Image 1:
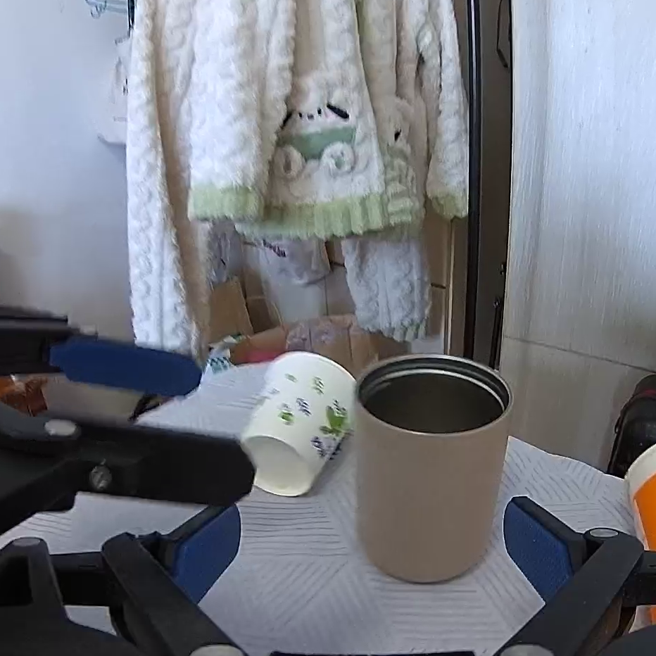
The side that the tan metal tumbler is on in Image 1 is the right.
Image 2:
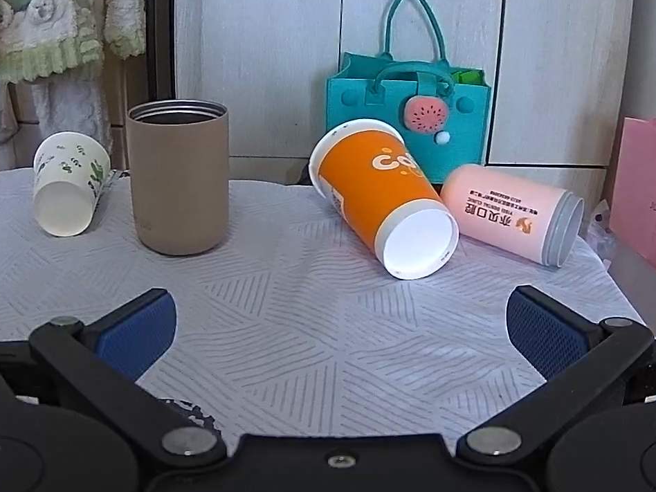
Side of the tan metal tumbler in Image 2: left.
